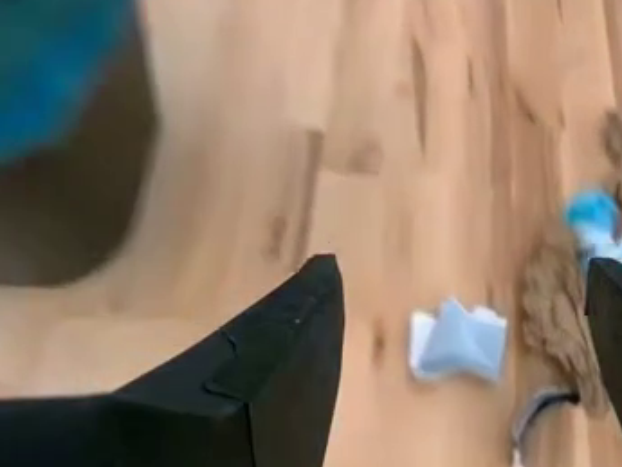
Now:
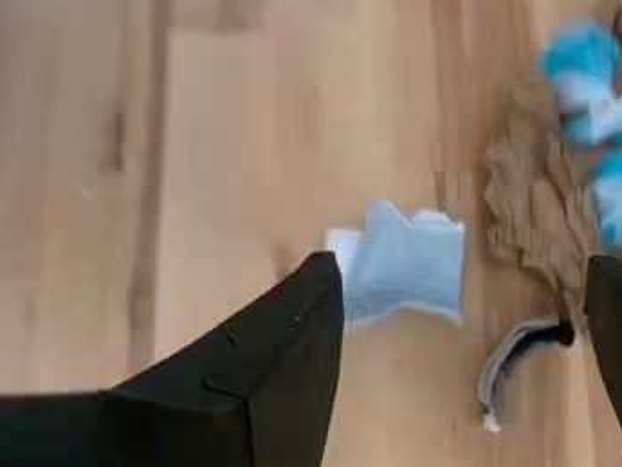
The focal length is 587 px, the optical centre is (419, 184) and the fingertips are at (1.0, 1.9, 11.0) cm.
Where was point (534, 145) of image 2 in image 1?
[557, 269]
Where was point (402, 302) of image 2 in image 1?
[458, 371]
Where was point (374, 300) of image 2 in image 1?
[438, 368]
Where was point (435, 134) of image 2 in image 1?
[489, 258]
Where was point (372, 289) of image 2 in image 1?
[438, 360]
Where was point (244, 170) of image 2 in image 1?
[358, 266]
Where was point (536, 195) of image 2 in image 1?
[557, 304]
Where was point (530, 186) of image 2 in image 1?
[553, 297]
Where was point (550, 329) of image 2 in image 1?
[564, 396]
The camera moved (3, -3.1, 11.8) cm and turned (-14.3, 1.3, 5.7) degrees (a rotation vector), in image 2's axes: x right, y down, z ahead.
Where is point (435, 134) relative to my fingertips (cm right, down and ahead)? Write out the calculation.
Same point in image 1: (489, 258)
Lens distortion: small
Without the rotation = (489, 258) rotated by (14.3, -1.3, -5.7) degrees = (475, 104)
Parallax in x = 475 - 435 = 40 px
Pixels from centre = 475 - 419 = 56 px
Depth = (focal length * move right - pixels from centre * move ahead) / parallax = (587 * 3 - 56 * 11.8) / 40 = (1761 - 660.8) / 40 = 1100.2 / 40 = 27.5 cm
Right of the camera = (x - centre x) * depth / focal length = (435 - 419) * 27.5 / 587 = 0.7 cm
Down from the camera = (y - centre y) * depth / focal length = (134 - 184) * 27.5 / 587 = -2.3 cm
Offset = (right, down, depth) - fingertips = (0.7, -2.3, 27.5) - (1.0, 1.9, 11.0) = (-0.3, -4.2, 16.5) cm
Between the fingers? no
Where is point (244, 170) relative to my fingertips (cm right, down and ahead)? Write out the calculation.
Same point in image 1: (358, 266)
Lens distortion: small
Without the rotation = (358, 266) rotated by (14.3, -1.3, -5.7) degrees = (346, 125)
Parallax in x = 346 - 244 = 102 px
Pixels from centre = 346 - 419 = -73 px
Depth = (focal length * move right - pixels from centre * move ahead) / parallax = (587 * 3 - (-73) * 11.8) / 102 = (1761 - (-861.4)) / 102 = 2622.4 / 102 = 25.7 cm
Right of the camera = (x - centre x) * depth / focal length = (244 - 419) * 25.7 / 587 = -7.7 cm
Down from the camera = (y - centre y) * depth / focal length = (170 - 184) * 25.7 / 587 = -0.6 cm
Offset = (right, down, depth) - fingertips = (-7.7, -0.6, 25.7) - (1.0, 1.9, 11.0) = (-8.7, -2.5, 14.7) cm
Between the fingers? no
